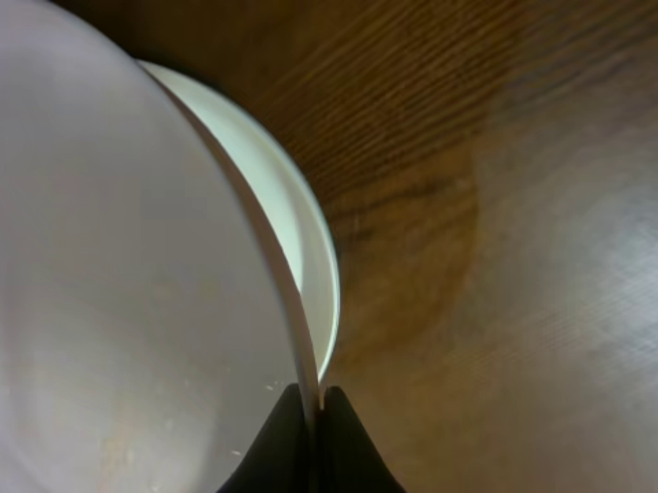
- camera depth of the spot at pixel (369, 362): 8.4 in
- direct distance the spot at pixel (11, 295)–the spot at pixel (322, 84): 5.2 in
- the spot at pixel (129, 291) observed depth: 4.6 in
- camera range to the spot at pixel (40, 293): 5.1 in
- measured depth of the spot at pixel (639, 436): 8.3 in
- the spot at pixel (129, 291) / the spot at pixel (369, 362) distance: 5.1 in
